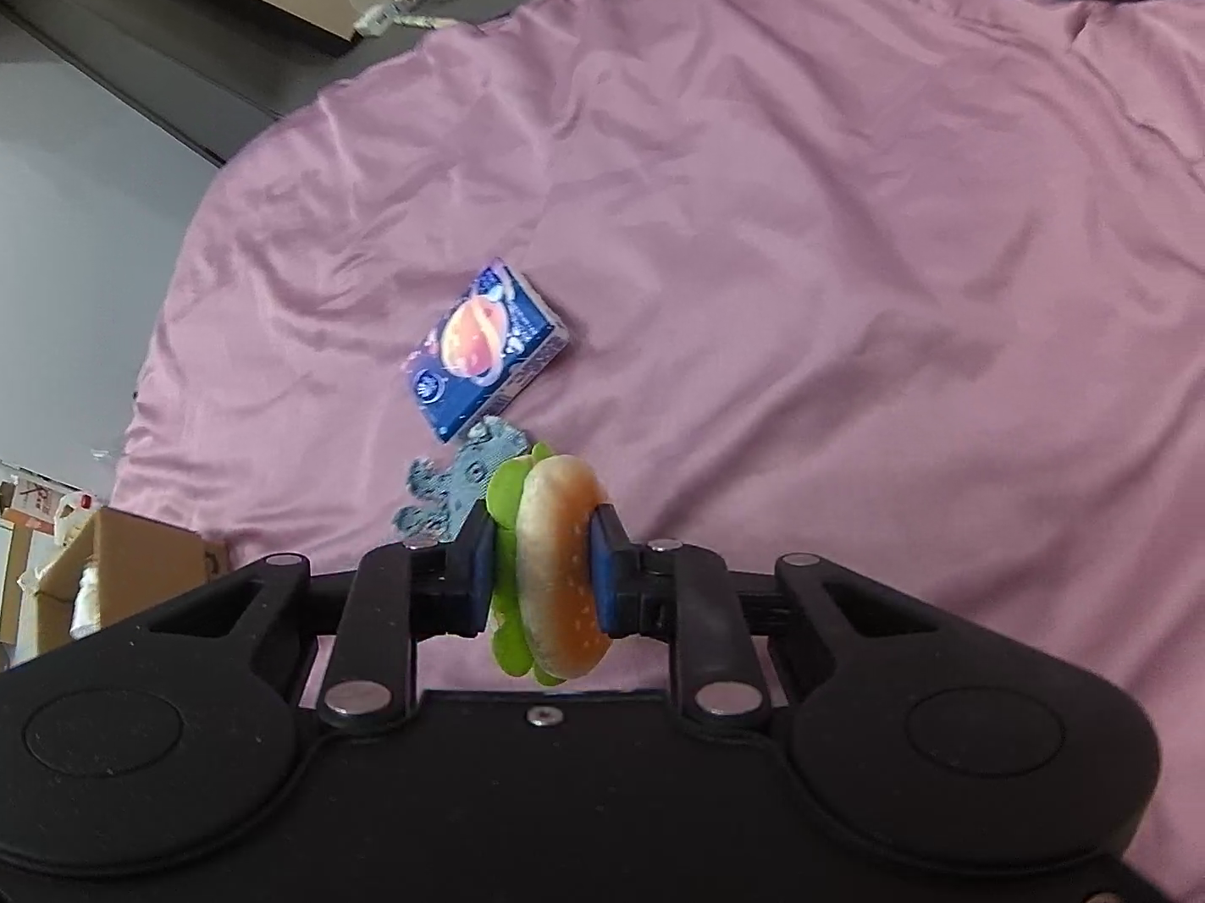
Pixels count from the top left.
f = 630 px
The length of the blue packet at (501,331) is about 7.4cm.
The plush hamburger at (544,499) and the blue packet at (501,331) sit about 14.9cm from each other.
